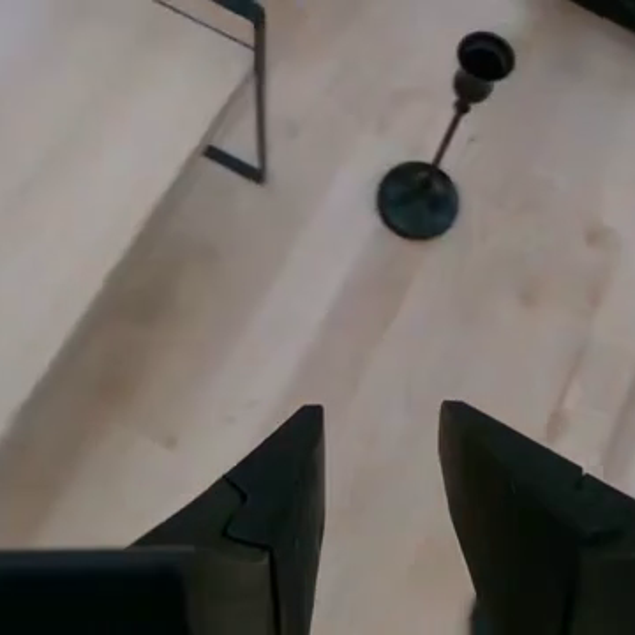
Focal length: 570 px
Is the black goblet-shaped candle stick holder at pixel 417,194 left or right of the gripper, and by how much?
6.2 centimetres to the right.
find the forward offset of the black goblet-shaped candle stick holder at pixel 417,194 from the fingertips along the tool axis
37.1 centimetres or so.
